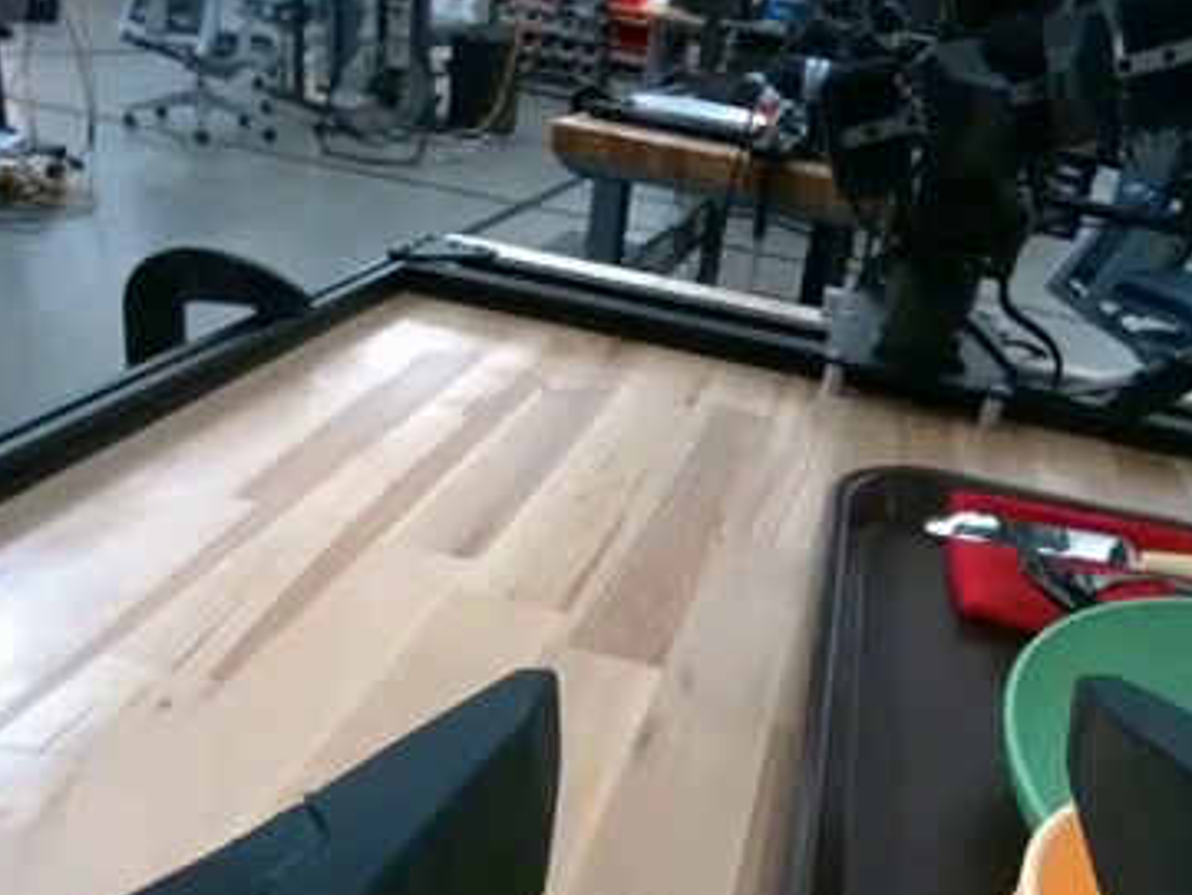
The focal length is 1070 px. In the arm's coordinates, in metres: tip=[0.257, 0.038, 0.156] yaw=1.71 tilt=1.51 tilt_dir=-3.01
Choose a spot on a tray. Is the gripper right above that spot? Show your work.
Tray: pixel (906, 847)
Spot straight below the gripper: below the picture
Error right in the picture ≈ 0.065 m
Error up in the picture ≈ 0.176 m
Picture right, in the arm's axes = (cos(yaw), sin(yaw)) = (cos(1.71), sin(1.71)) = (-0.139, 0.990)
Picture up, in the arm's axes = (-sin(yaw), cos(yaw)) = (-0.990, -0.139)
Move = error right × picture right + error up × picture up = 0.065 × (-0.139, 0.990) + 0.176 × (-0.990, -0.139) = (-0.183, 0.040) m
New position = tip + move = (0.257, 0.038) + (-0.183, 0.040) = (0.074, 0.078) m
Distance to move = √((-0.183)² + 0.040²) = 0.187 m
Lined up (within 0.02 m)? 0.187 ≥ 0.02, so no
